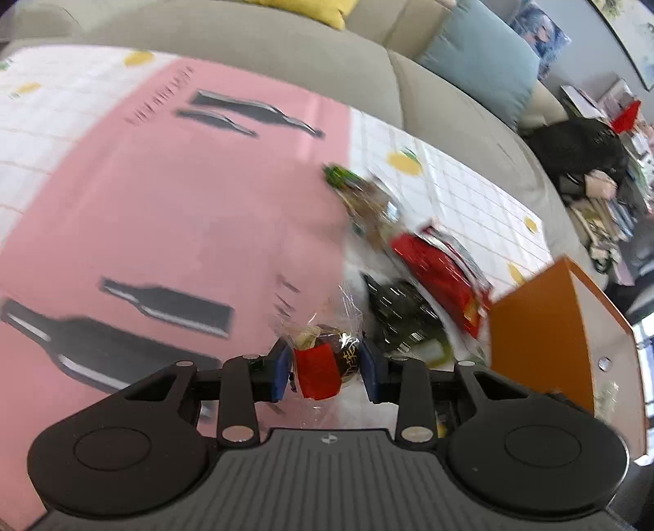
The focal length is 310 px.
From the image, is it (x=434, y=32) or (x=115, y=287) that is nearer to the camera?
(x=115, y=287)

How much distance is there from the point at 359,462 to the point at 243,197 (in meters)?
0.241

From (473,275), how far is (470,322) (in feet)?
0.164

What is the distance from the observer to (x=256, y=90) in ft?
1.171

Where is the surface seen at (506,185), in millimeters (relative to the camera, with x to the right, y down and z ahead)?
(391, -192, 567)

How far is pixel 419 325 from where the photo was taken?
0.222 meters

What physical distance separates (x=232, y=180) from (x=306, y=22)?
2.100 ft

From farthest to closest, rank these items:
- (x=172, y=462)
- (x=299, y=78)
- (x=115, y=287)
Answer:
(x=299, y=78), (x=115, y=287), (x=172, y=462)

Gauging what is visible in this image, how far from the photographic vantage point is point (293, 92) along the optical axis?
15.31 inches

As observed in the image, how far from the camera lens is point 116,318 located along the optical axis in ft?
0.536

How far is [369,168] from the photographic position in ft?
1.165

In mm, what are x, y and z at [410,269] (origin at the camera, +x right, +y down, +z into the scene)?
(76, -3, 278)

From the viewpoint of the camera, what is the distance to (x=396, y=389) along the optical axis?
97 mm

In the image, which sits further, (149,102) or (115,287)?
(149,102)

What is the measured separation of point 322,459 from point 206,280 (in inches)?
7.00

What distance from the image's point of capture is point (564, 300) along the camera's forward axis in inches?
8.48

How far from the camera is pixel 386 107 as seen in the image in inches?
19.90

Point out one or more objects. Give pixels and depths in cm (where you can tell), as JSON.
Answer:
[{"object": "pink cloth", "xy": [164, 212], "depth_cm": 21.5}, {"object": "black bag", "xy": [581, 150]}, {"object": "red label", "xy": [325, 366], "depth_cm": 12.8}, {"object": "white lemon-print cloth", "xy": [462, 195], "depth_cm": 43.1}]
